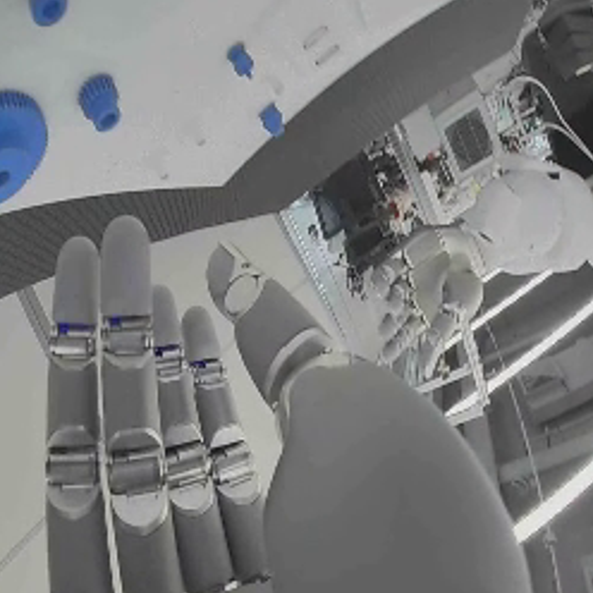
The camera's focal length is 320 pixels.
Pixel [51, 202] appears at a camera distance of 6.0 in.
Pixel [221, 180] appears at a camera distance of 12.4 in.
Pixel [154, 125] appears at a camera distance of 6.7 in.
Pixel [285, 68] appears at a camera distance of 8.1 in.
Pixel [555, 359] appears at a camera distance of 131.7 in.
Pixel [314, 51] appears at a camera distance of 8.0 in.
